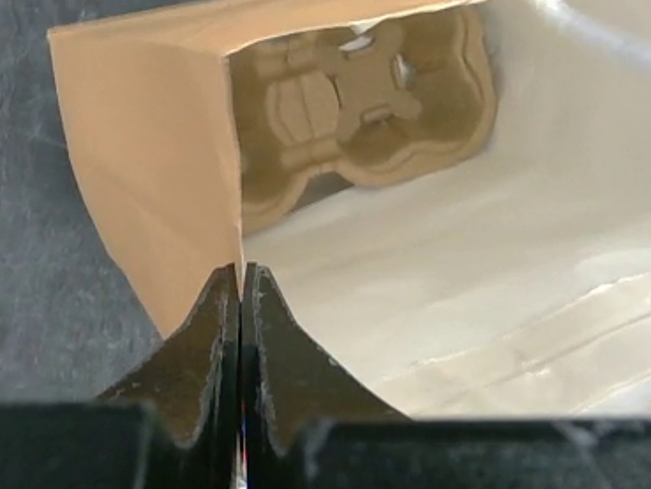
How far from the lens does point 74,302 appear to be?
39.5 cm

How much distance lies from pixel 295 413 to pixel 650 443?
4.4 cm

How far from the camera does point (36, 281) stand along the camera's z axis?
0.39 metres

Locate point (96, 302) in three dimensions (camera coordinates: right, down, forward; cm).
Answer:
(-13.5, 3.4, 39.8)

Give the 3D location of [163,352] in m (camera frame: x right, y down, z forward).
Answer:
(-0.022, 0.015, 0.095)

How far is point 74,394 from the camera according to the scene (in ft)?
1.28

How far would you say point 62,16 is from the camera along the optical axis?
0.41 m

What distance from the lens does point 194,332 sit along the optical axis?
0.333ft

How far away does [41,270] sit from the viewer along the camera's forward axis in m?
0.39

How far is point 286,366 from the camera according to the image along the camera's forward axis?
0.298 ft

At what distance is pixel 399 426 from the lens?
3.5 centimetres

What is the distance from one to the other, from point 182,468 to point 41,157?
0.39 m

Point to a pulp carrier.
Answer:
(362, 112)

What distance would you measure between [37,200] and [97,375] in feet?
0.36
